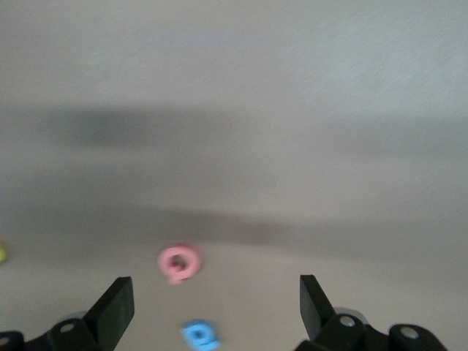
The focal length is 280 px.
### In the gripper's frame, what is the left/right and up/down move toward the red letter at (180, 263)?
Left 38 millimeters and down 29 millimeters

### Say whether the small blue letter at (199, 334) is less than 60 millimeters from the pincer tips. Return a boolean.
False

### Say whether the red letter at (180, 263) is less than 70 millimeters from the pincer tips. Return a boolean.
False

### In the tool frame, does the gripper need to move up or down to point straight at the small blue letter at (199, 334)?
Down

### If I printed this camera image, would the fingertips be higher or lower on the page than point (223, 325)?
Higher

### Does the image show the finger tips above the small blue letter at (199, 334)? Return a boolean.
True

